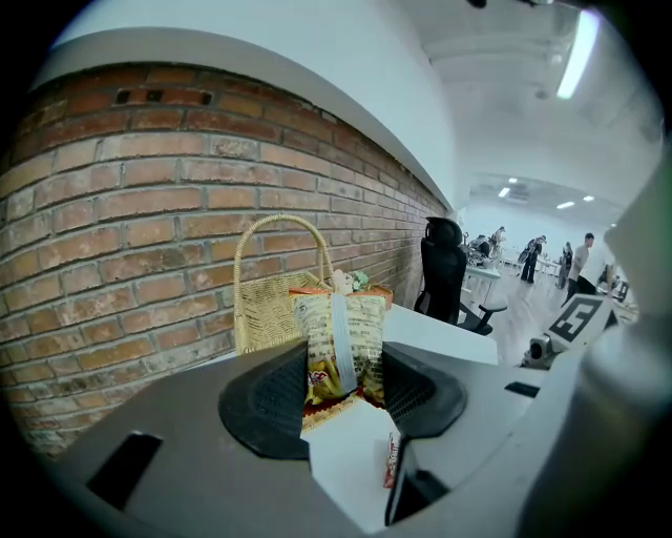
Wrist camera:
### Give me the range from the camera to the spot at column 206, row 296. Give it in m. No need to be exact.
0.30 m

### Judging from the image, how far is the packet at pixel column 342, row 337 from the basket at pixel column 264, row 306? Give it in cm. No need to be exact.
23 cm

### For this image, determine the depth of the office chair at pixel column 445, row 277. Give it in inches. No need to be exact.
34 in

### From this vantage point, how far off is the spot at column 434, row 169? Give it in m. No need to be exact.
0.92 m

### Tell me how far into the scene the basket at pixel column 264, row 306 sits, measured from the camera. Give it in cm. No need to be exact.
27 cm

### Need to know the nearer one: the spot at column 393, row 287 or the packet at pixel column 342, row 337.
the packet at pixel column 342, row 337

